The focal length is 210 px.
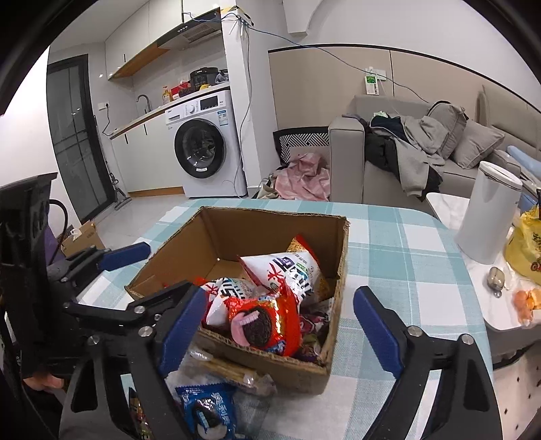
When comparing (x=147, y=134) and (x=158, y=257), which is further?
(x=147, y=134)

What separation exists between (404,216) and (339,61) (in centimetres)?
170.2

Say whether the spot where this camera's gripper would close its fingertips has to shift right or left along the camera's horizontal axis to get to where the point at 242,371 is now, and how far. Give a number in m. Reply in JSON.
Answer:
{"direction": "left", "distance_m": 0.030}

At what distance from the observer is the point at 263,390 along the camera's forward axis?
0.134m

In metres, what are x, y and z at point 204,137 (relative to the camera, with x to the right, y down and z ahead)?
(-0.591, -0.754, 1.417)

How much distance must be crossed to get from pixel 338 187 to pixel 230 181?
0.858 meters

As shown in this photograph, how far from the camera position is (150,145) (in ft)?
5.279

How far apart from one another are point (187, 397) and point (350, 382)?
161mm

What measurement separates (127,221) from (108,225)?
342mm

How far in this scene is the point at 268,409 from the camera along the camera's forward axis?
0.147 metres

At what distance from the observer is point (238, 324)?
0.145m

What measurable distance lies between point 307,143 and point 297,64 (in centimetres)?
78.6

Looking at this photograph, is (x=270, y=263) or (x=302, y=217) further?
(x=302, y=217)

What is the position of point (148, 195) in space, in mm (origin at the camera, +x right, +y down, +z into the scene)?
(-1555, -457, 2075)

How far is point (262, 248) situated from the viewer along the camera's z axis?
0.275 meters

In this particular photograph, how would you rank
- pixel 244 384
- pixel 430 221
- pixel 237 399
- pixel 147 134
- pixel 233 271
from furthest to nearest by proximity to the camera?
pixel 147 134, pixel 430 221, pixel 233 271, pixel 237 399, pixel 244 384

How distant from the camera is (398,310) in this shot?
21.9cm

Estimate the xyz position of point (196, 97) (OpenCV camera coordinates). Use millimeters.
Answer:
(-632, -1025, 1221)

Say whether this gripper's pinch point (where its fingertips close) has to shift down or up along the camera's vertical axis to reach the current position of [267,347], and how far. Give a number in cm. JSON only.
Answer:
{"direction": "down", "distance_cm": 4.0}

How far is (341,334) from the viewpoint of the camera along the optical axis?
210 millimetres

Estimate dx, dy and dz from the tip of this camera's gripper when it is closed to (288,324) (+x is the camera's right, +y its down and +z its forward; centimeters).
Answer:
(0.5, 2.5, 0.4)

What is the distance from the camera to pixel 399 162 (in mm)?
940

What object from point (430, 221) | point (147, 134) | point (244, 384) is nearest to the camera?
point (244, 384)

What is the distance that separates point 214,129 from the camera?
128.9 cm

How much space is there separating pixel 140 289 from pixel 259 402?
16.6 centimetres

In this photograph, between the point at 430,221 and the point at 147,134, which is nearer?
the point at 430,221

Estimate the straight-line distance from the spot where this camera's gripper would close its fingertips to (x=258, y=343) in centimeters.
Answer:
4.2
